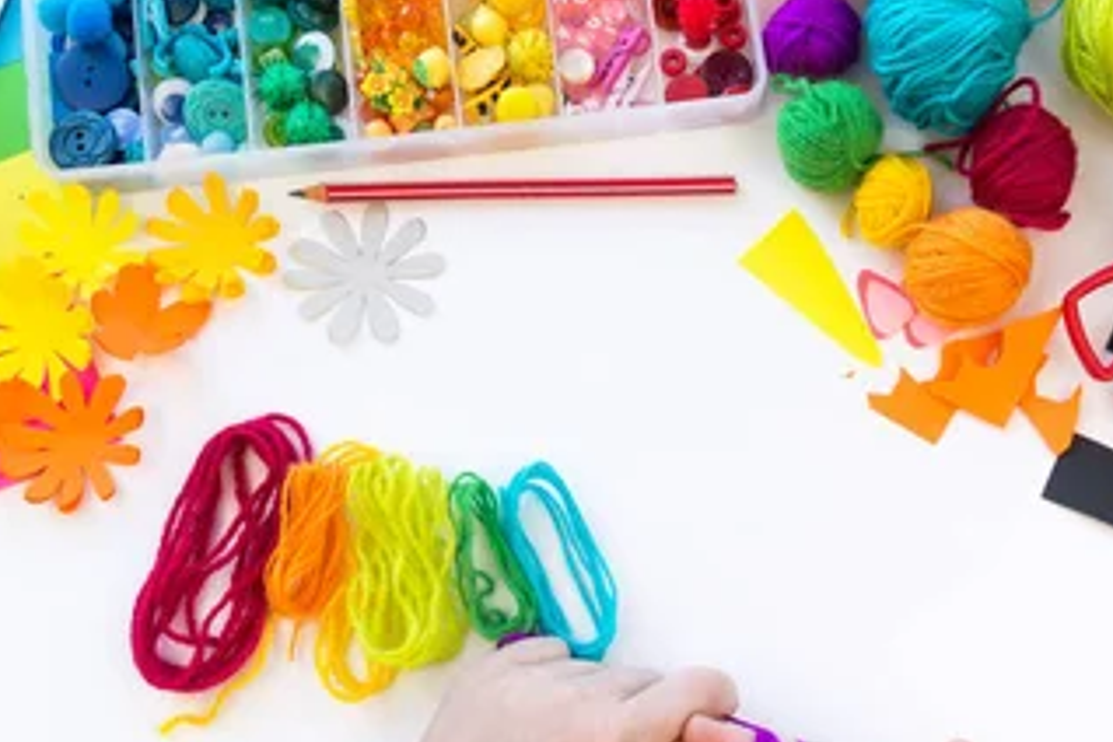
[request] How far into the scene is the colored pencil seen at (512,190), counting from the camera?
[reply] Close to 0.772 m.
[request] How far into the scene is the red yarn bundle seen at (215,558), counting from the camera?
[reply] Close to 0.731 m.
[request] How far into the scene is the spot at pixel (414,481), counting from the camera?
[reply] Close to 0.732 m.
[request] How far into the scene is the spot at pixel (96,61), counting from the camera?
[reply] Close to 0.763 m.
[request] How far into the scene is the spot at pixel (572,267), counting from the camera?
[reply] Close to 0.771 m.
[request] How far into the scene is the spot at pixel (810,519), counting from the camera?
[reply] Close to 0.748 m.
